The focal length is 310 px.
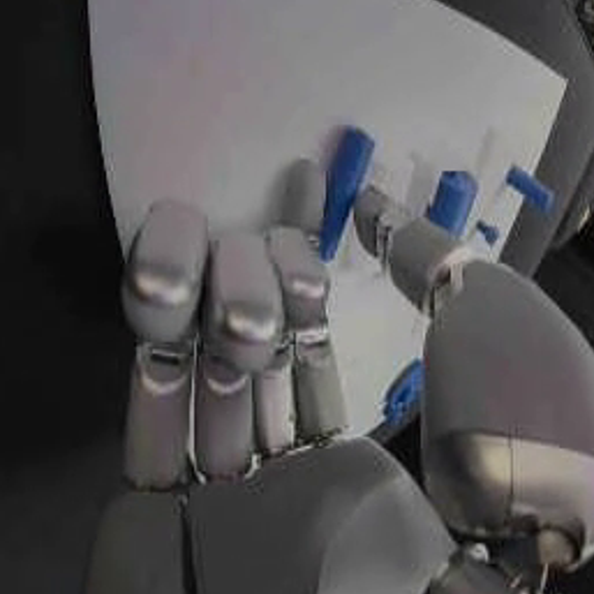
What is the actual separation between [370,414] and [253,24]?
1.130 feet

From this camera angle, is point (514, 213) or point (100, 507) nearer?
point (100, 507)

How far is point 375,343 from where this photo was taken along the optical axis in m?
0.255

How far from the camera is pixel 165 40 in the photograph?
76mm

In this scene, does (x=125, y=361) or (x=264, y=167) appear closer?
(x=264, y=167)

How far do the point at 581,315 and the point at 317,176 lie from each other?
216.5 cm

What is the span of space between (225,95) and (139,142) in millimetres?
31

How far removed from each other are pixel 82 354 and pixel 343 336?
0.161 meters

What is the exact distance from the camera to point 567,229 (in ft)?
3.361

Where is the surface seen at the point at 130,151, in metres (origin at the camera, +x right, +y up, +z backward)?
(-0.055, 0.036, -0.089)

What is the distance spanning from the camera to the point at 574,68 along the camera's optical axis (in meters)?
0.209

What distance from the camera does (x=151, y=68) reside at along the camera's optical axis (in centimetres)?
7.9

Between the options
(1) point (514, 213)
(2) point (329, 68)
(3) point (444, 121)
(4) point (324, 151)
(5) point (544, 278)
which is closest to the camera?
(2) point (329, 68)

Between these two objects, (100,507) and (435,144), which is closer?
(435,144)

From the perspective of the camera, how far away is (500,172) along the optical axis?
0.689ft

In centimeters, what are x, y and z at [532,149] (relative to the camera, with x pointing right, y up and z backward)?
(23.5, 11.8, -23.6)

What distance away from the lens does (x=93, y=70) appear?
0.231 feet

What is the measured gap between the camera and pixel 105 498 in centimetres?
18.5

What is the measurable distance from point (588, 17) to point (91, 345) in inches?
59.68

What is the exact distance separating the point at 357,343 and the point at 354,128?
14.3 cm

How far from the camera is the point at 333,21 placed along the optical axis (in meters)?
0.096

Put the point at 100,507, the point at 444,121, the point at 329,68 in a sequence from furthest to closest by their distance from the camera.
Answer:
the point at 100,507 → the point at 444,121 → the point at 329,68

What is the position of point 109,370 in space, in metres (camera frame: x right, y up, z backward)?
(-0.091, -0.030, -0.137)
